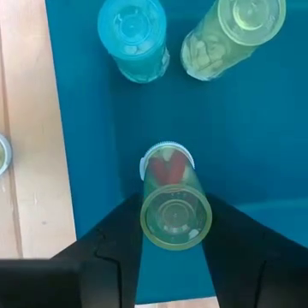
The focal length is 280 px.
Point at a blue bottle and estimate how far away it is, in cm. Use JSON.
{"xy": [132, 32], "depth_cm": 8.9}
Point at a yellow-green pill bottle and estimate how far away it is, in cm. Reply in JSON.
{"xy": [175, 198], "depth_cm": 9.3}
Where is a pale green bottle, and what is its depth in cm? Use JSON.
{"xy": [229, 31], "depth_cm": 9.0}
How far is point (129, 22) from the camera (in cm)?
8.8
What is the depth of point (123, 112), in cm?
15.5
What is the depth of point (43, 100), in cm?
15.5
